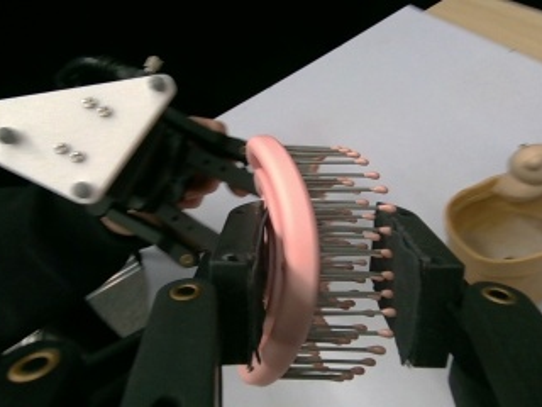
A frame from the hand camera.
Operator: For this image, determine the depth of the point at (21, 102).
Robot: The point at (21, 102) is at a depth of 13.8 centimetres.
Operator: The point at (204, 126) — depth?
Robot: From where the picture was taken, the point at (204, 126) is about 20.4 centimetres away.
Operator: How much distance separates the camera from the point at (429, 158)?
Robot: The point at (429, 158) sits 37.1 centimetres from the camera.
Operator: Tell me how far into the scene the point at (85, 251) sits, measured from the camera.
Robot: The estimated depth of the point at (85, 251) from the camera is 27.6 centimetres.
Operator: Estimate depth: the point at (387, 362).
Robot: The depth of the point at (387, 362) is 27.3 centimetres.
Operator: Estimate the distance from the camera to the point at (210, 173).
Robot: Along the camera's viewing axis, the point at (210, 173) is 20.7 centimetres out.
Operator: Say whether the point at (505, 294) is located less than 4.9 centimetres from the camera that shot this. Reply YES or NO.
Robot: NO.
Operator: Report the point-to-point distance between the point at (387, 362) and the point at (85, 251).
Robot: The vector from the point at (387, 362) to the point at (85, 251) has a length of 24.0 centimetres.
